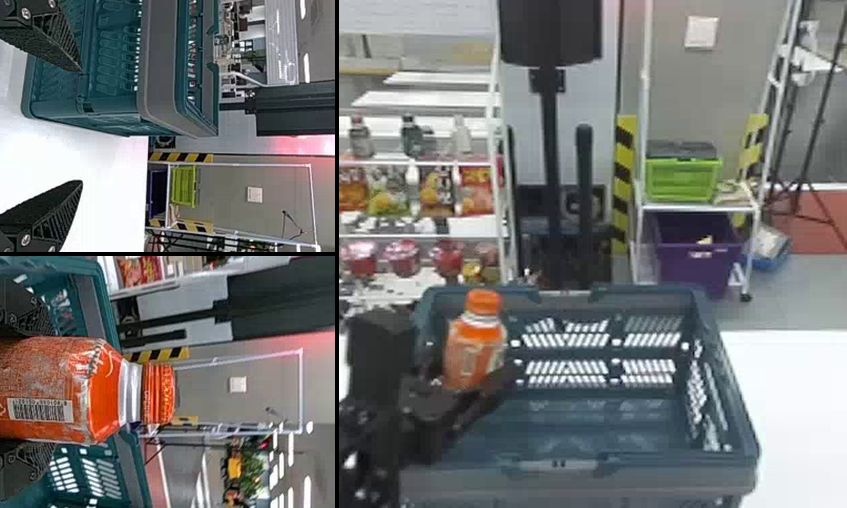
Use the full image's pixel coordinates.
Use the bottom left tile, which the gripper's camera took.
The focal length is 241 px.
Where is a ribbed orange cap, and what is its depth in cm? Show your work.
Location: (159, 393)
Endpoints: (158, 362), (158, 424)
Apparent span = 424 - 362 = 62 px
True span ≈ 3.8 cm
Depth = focal length × true span / apparent span = 241 × 3.8 / 62 = 14.8 cm
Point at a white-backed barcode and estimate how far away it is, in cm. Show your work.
Location: (40, 410)
Endpoints: (39, 421), (40, 399)
Apparent span = √((40 - 39)² + (421 - 399)²) = 22 px
True span ≈ 1.2 cm
Depth = focal length × true span / apparent span = 241 × 1.2 / 22 = 13.1 cm
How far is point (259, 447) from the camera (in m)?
6.332
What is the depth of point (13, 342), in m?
0.138
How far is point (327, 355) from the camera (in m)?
1.690
